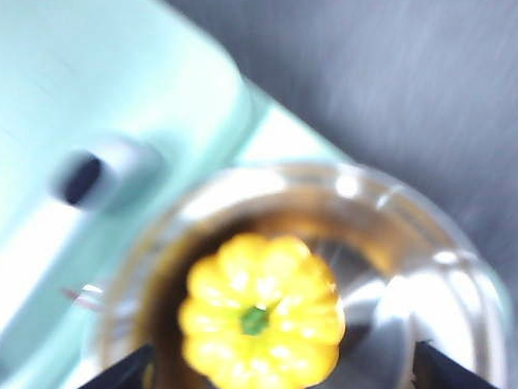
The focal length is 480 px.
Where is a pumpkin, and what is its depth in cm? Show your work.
Pixel: (261, 330)
Opposite edges: (179, 312), (345, 324)
Size in the image = √((345 − 179)² + (324 − 312)²) = 166 px
Real size ≈ 7.7 cm
Depth = focal length × real size / size in the image = 480 × 7.7 / 166 = 22.3 cm
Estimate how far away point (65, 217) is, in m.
0.195
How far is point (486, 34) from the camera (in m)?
0.323
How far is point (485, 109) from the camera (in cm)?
32.2
